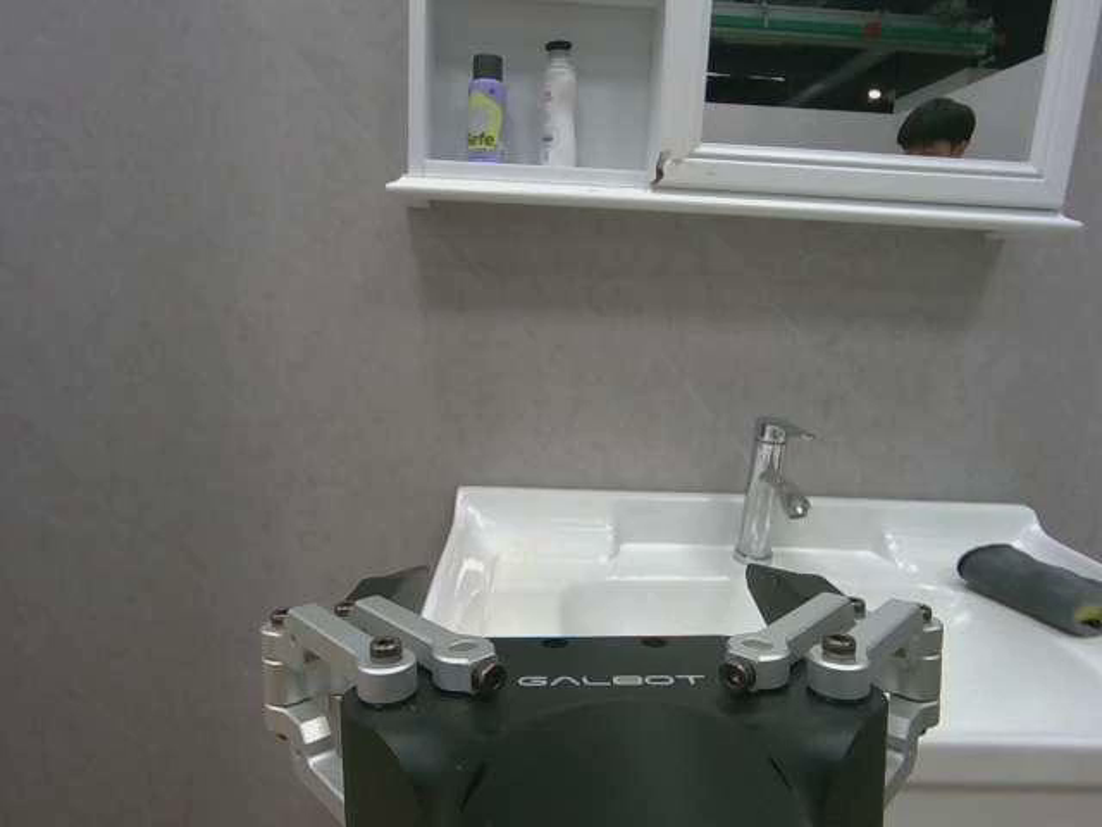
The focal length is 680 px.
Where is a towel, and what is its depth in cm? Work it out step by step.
Location: (1030, 584)
Endpoints: (1023, 615), (1044, 562)
Size in pixels = √((1044 - 1023)² + (615 - 562)²) = 57 px
True size ≈ 6.8 cm
Distance from the camera = focal length × true size / size in pixels = 680 × 6.8 / 57 = 81.1 cm
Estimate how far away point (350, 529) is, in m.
0.939
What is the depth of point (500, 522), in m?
0.896
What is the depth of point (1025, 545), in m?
0.908
